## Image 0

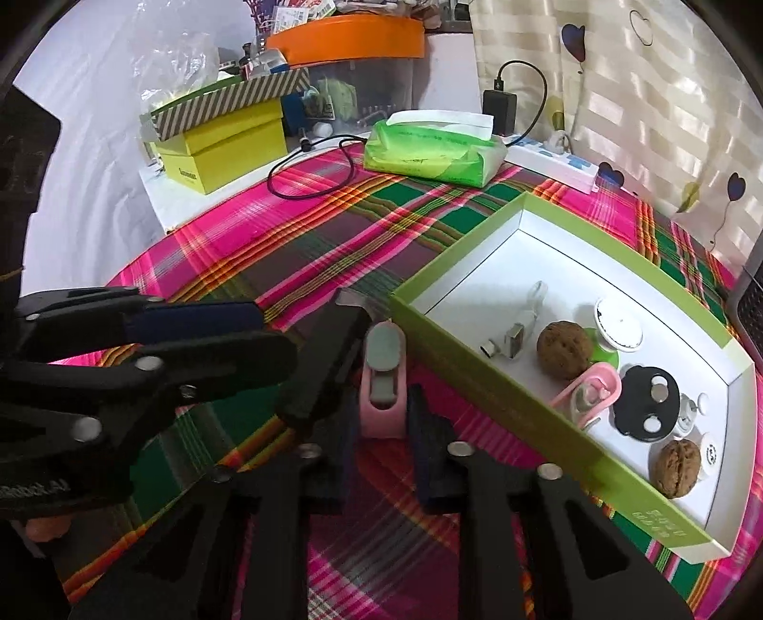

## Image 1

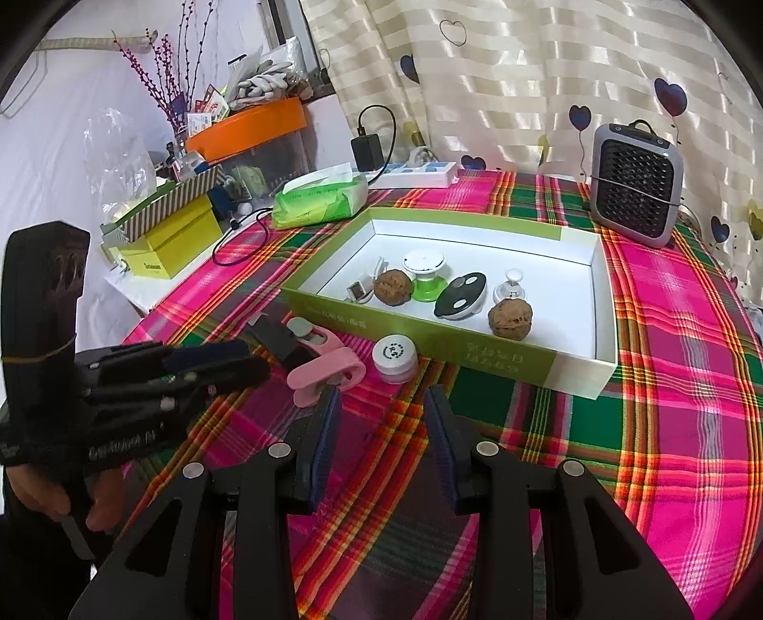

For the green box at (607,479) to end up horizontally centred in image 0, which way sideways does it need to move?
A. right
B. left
B. left
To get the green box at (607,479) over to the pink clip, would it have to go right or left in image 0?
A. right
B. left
B. left
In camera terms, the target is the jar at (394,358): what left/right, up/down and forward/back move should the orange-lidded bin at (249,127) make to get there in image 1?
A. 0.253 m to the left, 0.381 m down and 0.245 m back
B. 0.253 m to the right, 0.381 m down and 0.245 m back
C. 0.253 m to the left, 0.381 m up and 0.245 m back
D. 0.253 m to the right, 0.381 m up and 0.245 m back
B. 0.253 m to the right, 0.381 m down and 0.245 m back
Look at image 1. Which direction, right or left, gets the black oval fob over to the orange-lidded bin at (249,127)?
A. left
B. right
A. left
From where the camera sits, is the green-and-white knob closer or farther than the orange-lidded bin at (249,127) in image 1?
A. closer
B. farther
A. closer
